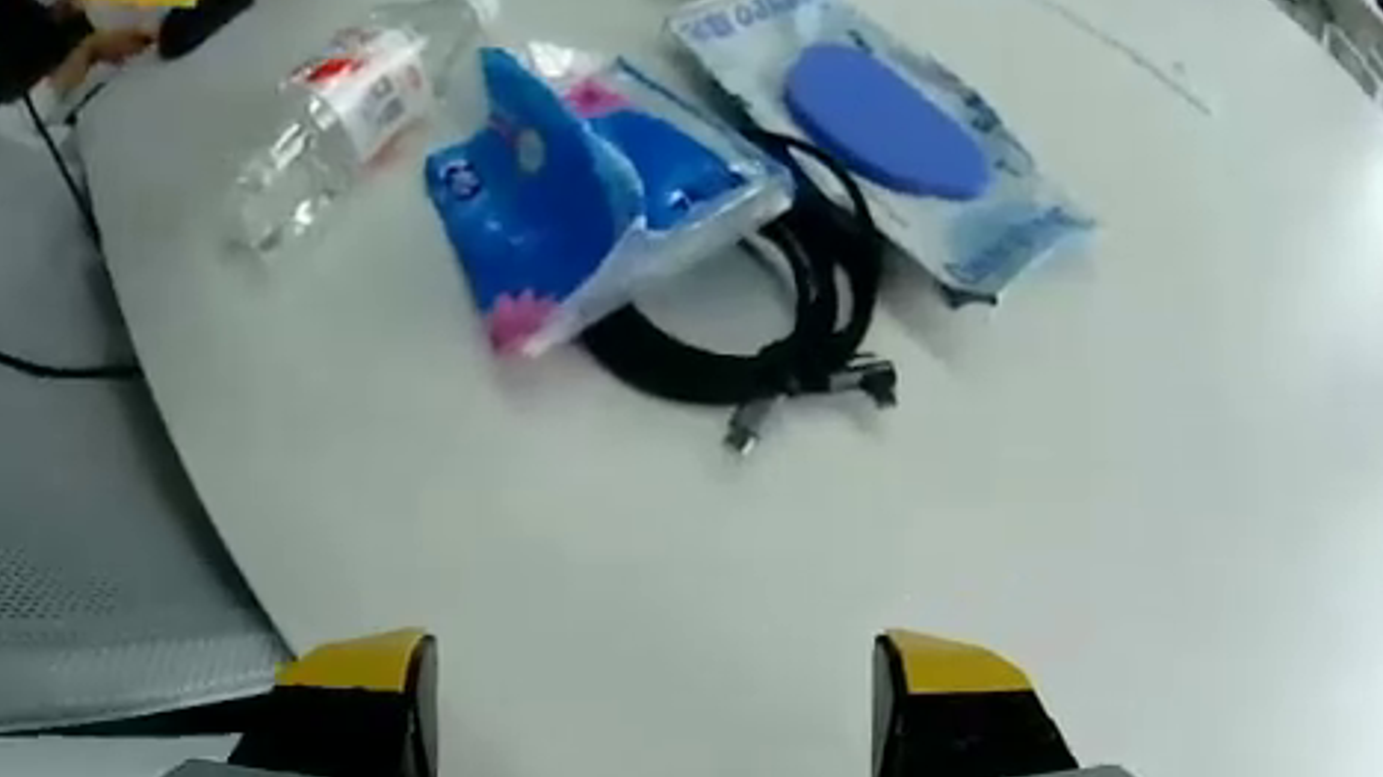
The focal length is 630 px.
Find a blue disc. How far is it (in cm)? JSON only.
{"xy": [858, 110], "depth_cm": 24.8}
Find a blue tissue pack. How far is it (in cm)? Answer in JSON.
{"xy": [595, 187], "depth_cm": 20.0}
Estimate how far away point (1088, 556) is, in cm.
17.0
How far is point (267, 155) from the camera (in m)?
0.219
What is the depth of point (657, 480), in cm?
19.6
